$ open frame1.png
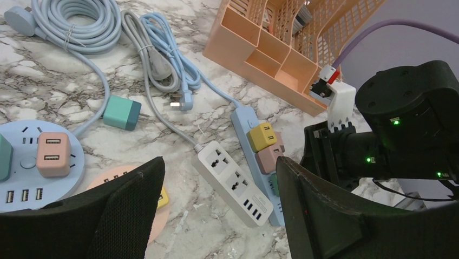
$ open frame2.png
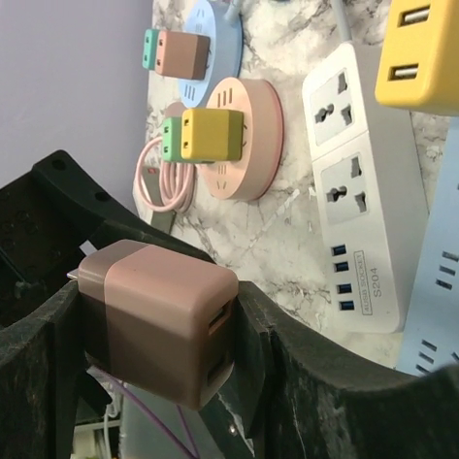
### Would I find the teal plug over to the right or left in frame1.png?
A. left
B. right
A.

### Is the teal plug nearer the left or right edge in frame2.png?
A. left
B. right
A.

